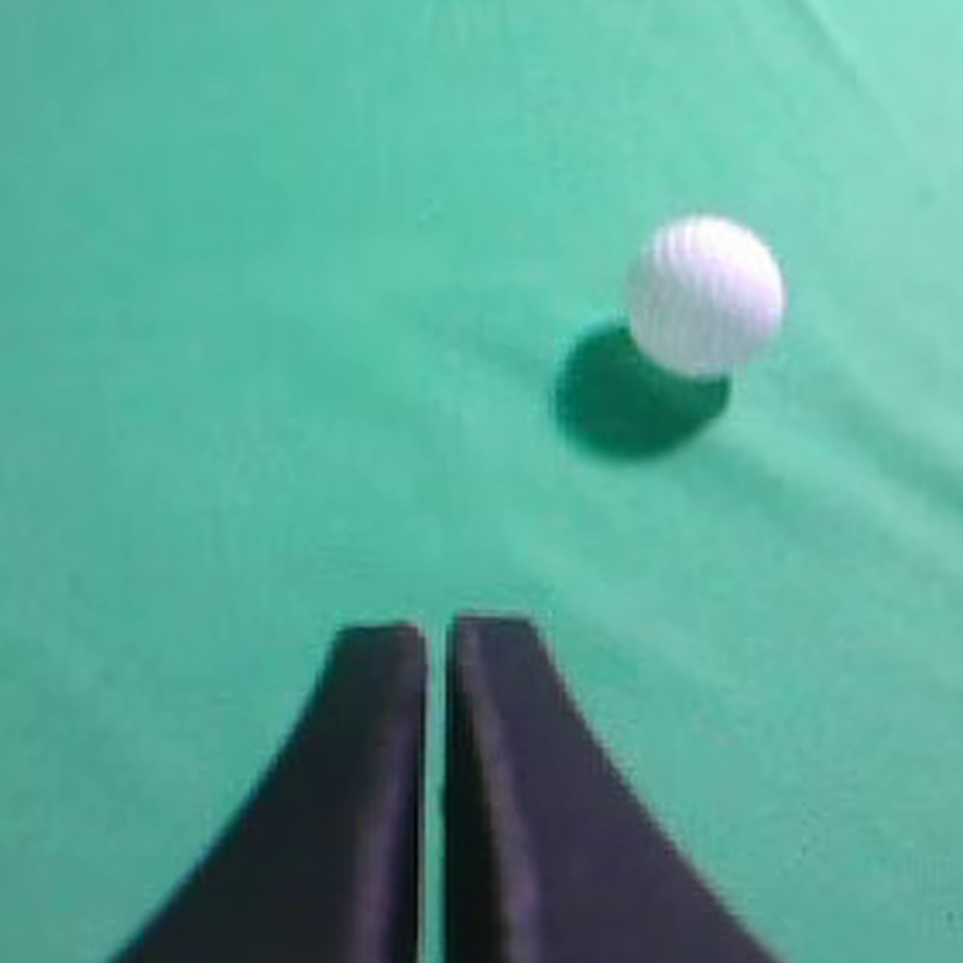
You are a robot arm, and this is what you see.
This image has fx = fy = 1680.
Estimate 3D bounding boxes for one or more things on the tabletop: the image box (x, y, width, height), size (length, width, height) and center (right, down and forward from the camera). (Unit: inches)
white ball: [627, 216, 161, 164], [1.5, 1.1, 1.5], [2.1, -1.6, 16.5] in

